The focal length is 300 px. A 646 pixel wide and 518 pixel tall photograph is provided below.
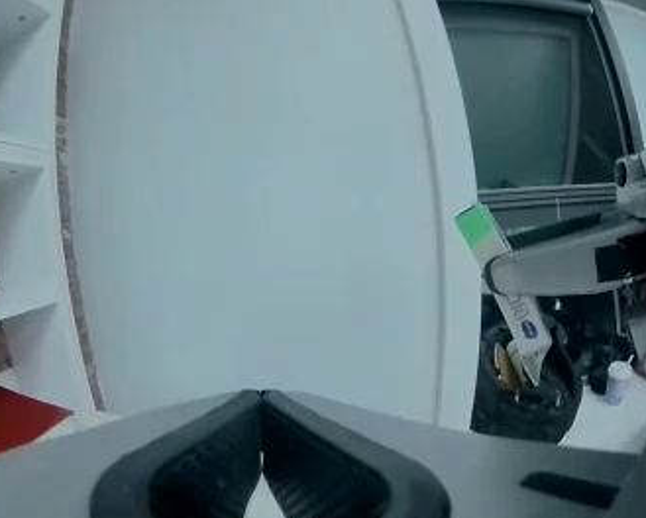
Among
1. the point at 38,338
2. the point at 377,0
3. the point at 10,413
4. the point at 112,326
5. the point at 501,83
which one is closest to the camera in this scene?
the point at 10,413

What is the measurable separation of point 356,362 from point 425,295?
0.780 ft

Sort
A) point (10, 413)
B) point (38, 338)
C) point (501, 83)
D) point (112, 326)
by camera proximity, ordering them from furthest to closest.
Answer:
1. point (501, 83)
2. point (112, 326)
3. point (38, 338)
4. point (10, 413)

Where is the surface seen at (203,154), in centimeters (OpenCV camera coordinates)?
(-30.3, -27.5, 69.7)

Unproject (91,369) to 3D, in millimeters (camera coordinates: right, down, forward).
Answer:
(-744, 384, 760)

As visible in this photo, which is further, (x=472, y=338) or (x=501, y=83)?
(x=501, y=83)

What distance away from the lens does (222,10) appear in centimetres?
64.6

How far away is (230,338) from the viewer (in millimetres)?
752

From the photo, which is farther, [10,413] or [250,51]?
[250,51]

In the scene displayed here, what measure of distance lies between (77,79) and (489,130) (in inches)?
59.57

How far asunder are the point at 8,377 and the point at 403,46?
4.079ft

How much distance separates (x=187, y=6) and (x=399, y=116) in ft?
2.267

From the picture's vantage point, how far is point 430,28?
646mm

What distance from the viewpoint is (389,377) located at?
758 millimetres

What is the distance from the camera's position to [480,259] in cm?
18.8

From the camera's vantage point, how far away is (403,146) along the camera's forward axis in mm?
693

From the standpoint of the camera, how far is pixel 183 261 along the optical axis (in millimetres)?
730

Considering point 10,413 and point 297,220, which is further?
point 297,220

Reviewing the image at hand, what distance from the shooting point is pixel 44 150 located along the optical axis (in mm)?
362

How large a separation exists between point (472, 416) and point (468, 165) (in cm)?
75.3

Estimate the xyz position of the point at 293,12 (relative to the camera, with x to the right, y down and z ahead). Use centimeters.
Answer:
(-4.8, -65.4, 64.9)

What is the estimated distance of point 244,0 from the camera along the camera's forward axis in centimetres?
64.3

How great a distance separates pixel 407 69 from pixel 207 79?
518mm
